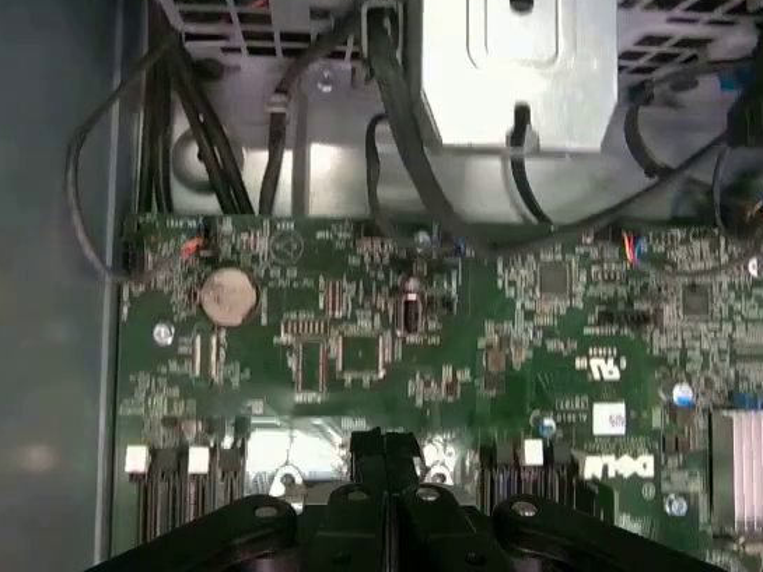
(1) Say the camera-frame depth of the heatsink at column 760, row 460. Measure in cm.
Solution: The camera is 20.8cm from the heatsink at column 760, row 460.
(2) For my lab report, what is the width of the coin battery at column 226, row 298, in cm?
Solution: 2.2cm wide.
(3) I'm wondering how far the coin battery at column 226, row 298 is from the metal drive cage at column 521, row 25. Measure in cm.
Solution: approx 13.2cm
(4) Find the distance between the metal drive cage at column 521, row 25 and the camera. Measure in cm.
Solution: About 13.3cm from the camera.
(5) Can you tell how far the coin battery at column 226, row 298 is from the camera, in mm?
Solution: The depth is 200mm.
